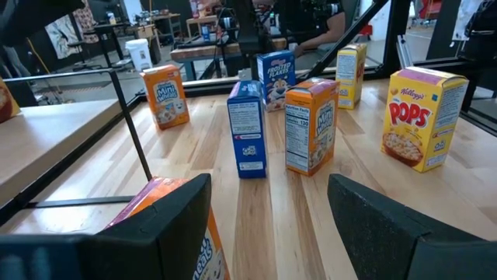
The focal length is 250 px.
Say the depth of the blue cereal box @ <275, 62>. Answer: 0.539 meters.
What would a ruler say the yellow cereal box @ <427, 92> is, lengthwise? Answer: 0.129 meters.
How far is the yellow cereal box @ <427, 92> away from the blue cereal box @ <275, 62>? Answer: 0.308 meters.
